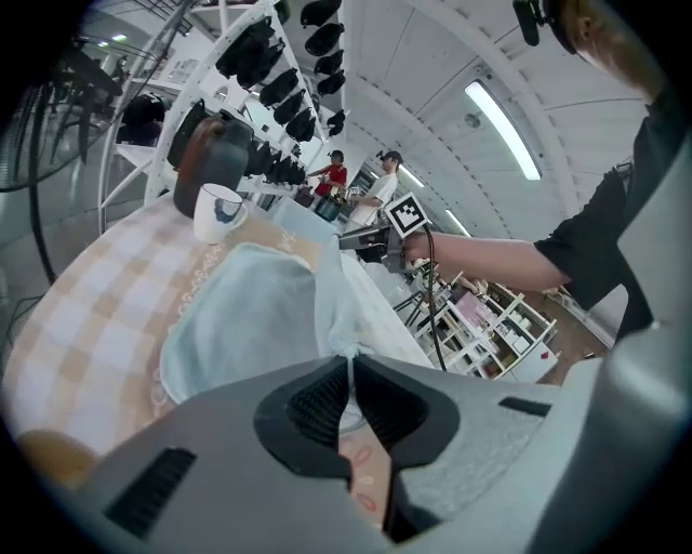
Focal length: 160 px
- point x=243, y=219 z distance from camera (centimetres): 31
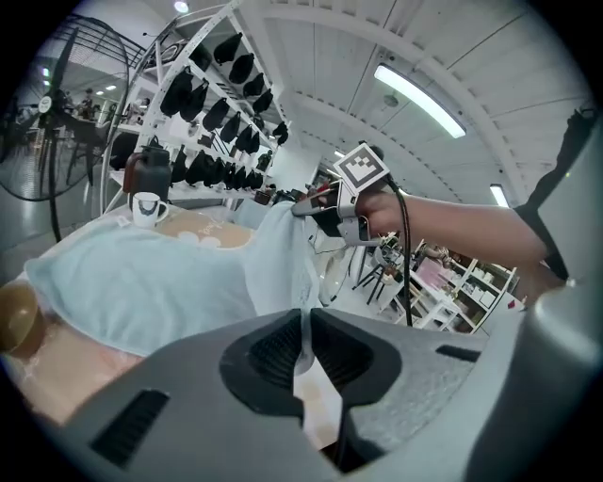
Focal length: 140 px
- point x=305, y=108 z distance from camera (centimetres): 263
